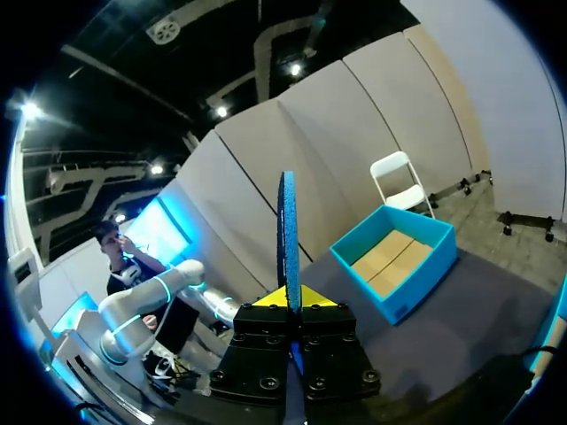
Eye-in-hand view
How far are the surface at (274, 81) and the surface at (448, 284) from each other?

Best guess: 5.76 metres.

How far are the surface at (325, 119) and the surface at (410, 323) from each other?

Best guess: 1.79 metres.

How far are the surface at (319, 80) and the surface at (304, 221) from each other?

Best guess: 1.44 metres.

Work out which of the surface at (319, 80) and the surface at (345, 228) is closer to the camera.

That's the surface at (319, 80).

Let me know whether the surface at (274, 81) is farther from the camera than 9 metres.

No.

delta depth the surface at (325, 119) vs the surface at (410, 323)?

About 1.27 metres.

